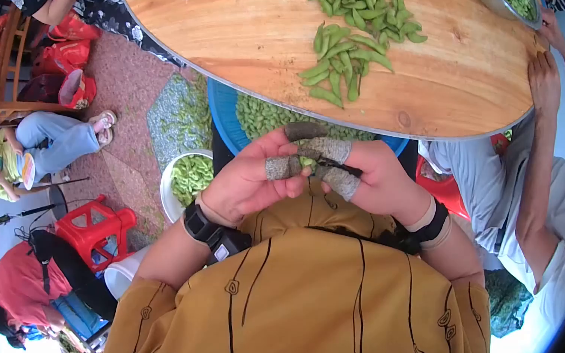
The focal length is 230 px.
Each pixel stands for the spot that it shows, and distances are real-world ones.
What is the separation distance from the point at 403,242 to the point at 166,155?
3.918 ft

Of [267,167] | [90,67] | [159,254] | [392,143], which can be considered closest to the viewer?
[267,167]

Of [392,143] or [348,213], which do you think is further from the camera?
[392,143]

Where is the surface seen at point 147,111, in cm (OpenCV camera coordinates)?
(-76.4, -36.0, 111.1)

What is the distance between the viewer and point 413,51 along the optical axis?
0.238 m

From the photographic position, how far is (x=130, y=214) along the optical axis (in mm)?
1219

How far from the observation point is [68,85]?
3.017ft

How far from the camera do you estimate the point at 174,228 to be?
27.5cm

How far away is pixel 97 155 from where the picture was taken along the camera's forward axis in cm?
121.7

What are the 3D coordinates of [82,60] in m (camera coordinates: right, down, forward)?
(-1.391, -0.796, 0.994)

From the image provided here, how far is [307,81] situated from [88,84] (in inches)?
69.89

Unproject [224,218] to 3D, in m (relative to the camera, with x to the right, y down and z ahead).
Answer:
(-0.068, 0.051, 0.268)

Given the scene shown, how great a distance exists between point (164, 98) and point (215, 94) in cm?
85.9

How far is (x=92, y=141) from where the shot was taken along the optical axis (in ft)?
3.386

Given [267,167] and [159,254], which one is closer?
[267,167]

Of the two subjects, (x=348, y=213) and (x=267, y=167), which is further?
(x=348, y=213)

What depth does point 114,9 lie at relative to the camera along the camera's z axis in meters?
0.428

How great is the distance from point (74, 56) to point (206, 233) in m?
1.756

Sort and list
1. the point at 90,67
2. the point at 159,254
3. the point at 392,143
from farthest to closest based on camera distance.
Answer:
the point at 90,67 → the point at 392,143 → the point at 159,254

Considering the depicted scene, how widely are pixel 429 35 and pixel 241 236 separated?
365 mm

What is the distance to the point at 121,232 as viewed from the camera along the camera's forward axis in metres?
1.095

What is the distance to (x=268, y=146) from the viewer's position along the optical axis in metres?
0.265

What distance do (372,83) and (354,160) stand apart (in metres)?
0.117
